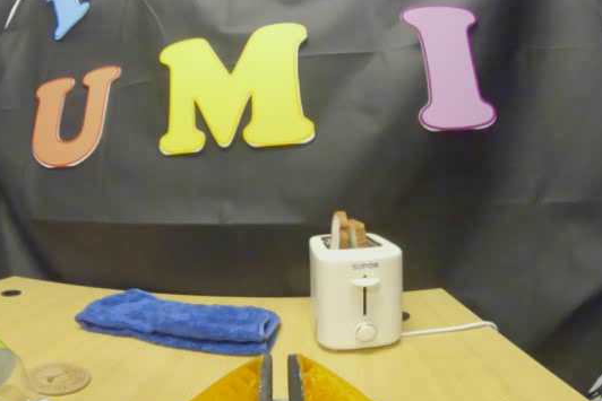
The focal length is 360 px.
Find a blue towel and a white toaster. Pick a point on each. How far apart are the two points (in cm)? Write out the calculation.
Blue towel: at (224, 330), depth ~ 50.6 cm
White toaster: at (355, 276), depth ~ 47.1 cm
Gap in the image plane ~ 21.5 cm
Depth gap = 50.6 - 47.1 = 3.5 cm
Distance = sqrt(gap in the image plane**2 + depth gap**2) = sqrt(21.5**2 + 3.5**2) = 21.8 cm
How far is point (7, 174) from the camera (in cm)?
86.5
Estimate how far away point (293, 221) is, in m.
0.727
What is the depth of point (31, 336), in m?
0.476
